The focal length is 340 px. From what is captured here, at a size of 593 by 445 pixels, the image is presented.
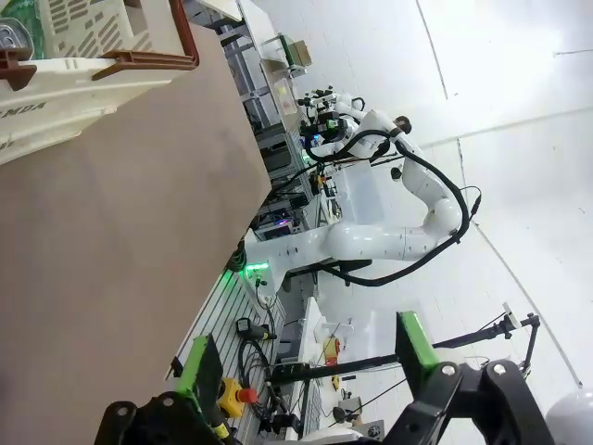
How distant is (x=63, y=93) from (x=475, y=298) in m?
3.291

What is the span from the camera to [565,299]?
7.459 ft

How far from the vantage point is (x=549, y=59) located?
268.2cm

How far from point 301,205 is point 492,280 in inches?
78.77

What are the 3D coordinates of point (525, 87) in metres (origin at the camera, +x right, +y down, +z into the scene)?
(2.542, -1.570, 2.927)

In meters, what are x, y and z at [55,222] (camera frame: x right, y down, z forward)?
(-0.280, -0.007, 0.318)

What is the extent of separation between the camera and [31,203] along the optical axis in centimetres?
28.9

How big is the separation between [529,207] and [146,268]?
4400mm

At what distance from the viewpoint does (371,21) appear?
121.92 inches

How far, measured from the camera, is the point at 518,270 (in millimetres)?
2835

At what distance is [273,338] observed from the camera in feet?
3.797

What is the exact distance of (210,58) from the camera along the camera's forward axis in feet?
2.921

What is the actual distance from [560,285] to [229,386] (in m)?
3.108

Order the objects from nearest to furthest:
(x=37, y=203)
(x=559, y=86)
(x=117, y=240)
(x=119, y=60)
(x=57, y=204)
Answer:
1. (x=119, y=60)
2. (x=37, y=203)
3. (x=57, y=204)
4. (x=117, y=240)
5. (x=559, y=86)

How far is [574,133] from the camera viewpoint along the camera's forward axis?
2945 mm

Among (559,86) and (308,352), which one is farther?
(559,86)

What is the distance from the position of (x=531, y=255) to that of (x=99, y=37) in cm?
375.4

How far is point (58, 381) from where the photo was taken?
0.264 m

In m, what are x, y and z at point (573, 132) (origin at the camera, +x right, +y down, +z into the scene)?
(3.276, -1.145, 2.939)

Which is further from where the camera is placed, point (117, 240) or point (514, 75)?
point (514, 75)

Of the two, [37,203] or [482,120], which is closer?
[37,203]

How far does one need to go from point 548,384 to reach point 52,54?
9.634 feet

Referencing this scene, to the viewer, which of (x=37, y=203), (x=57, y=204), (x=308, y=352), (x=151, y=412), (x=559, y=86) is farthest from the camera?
(x=559, y=86)
